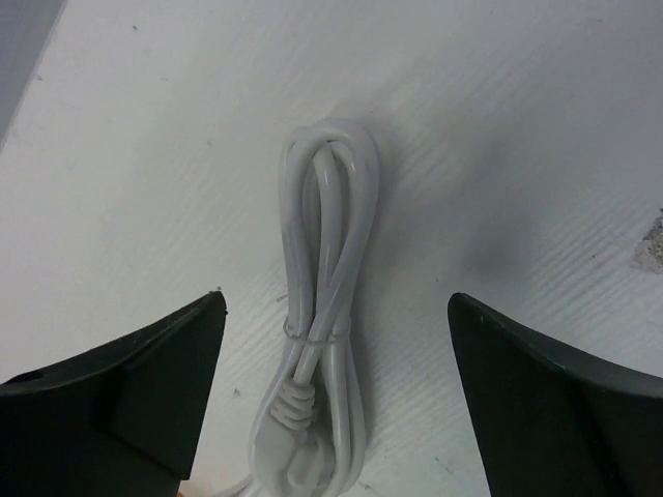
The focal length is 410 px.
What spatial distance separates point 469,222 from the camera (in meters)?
0.16

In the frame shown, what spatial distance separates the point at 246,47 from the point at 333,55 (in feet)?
0.13

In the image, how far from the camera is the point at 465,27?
5.64 inches

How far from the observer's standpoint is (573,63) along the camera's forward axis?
137mm

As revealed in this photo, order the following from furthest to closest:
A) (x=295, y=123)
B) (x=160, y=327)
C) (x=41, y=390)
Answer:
(x=295, y=123), (x=160, y=327), (x=41, y=390)

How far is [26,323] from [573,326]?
302 millimetres

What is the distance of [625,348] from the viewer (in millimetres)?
153

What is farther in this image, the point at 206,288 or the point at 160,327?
the point at 206,288

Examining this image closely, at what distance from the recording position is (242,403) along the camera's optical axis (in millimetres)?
215

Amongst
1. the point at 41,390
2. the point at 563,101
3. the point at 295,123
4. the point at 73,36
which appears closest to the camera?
the point at 41,390

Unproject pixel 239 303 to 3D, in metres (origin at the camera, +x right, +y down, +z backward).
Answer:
(-0.049, 0.024, -0.200)

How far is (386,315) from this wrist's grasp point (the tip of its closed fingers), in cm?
3.8

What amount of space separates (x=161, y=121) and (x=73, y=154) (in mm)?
59

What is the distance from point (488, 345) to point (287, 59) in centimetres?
13.2

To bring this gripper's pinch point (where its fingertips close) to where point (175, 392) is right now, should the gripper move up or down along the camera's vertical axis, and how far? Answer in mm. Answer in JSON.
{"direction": "down", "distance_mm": 18}

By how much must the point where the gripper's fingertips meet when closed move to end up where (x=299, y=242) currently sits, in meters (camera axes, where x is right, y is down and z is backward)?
(-0.015, -0.023, -0.014)

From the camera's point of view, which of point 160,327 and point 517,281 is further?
point 517,281

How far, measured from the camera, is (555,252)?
152 millimetres

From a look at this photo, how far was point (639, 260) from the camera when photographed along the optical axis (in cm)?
14.5

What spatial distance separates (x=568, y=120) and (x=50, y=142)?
24.2cm

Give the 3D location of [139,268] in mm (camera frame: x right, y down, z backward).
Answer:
(-106, 7, -214)

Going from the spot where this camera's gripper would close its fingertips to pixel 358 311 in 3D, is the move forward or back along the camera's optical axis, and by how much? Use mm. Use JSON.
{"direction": "forward", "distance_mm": 32}

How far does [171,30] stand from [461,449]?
22.7 centimetres

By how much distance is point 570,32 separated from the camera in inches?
5.30

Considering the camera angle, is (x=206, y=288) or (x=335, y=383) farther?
(x=206, y=288)

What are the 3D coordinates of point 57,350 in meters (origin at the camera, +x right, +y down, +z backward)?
(-0.174, 0.059, -0.249)

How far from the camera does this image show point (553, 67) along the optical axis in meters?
0.14
